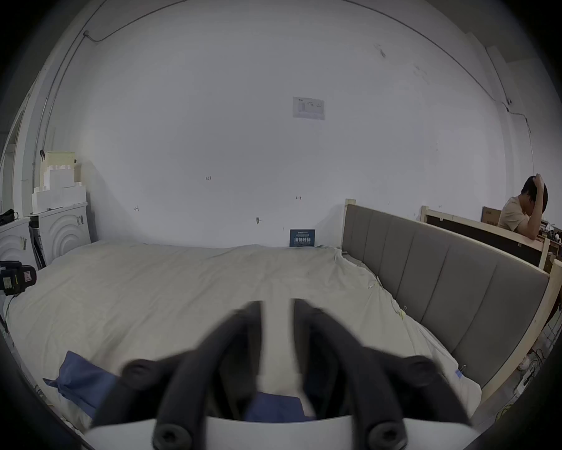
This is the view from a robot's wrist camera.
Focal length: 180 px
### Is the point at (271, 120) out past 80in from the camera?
no

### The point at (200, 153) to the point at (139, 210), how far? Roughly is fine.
approximately 26in

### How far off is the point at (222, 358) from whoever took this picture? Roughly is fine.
approximately 2in

